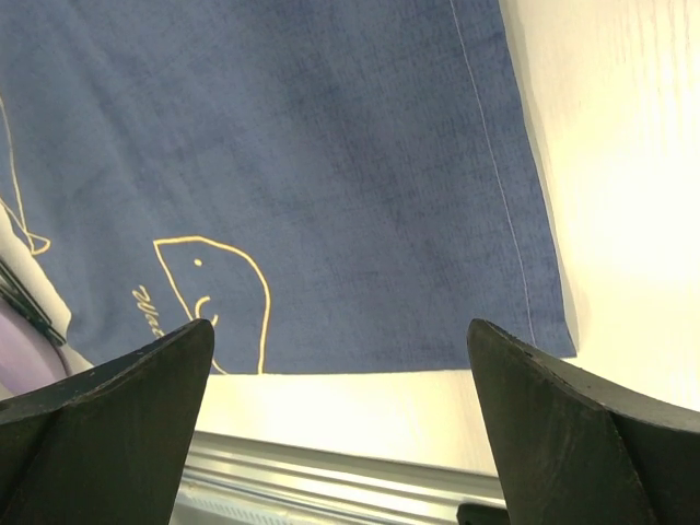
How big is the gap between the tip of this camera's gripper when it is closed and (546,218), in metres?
0.151

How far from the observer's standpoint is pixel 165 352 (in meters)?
0.110

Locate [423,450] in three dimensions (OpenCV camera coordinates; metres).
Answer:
(0.064, 0.159, 0.368)

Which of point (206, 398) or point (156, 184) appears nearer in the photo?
point (156, 184)

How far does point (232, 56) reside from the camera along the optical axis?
27.3cm

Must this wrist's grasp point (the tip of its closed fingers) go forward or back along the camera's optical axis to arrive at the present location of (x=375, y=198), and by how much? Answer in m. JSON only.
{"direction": "forward", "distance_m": 0.127}

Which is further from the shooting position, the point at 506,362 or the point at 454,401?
the point at 454,401

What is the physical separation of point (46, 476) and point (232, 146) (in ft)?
0.881

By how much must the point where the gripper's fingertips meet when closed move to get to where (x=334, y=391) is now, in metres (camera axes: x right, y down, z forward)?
(-0.010, 0.091, 0.233)

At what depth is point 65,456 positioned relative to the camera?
71mm

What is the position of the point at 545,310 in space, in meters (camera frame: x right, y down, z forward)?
(0.119, 0.027, 0.259)

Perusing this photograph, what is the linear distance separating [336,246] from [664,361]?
21.4 centimetres

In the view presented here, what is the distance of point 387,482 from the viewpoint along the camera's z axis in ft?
1.337

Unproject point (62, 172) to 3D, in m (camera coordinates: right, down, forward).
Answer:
(-0.270, -0.088, 0.399)

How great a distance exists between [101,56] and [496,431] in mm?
365

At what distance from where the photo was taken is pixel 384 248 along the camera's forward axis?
290mm

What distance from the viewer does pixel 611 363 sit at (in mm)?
261

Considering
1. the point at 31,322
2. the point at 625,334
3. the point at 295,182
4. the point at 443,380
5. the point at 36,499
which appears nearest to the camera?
the point at 36,499

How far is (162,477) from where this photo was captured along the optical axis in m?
0.108

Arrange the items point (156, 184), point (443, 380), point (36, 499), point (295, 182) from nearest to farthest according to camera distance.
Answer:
point (36, 499) < point (295, 182) < point (443, 380) < point (156, 184)

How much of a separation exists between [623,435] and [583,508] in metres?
0.021

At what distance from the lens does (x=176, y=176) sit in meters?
0.340

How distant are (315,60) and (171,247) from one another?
217 millimetres

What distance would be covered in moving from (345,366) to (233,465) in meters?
0.268

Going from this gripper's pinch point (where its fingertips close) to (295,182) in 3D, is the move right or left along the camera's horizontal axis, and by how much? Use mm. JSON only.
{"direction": "left", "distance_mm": 34}

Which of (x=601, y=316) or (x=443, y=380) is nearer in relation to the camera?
(x=601, y=316)

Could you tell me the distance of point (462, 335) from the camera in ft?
0.964
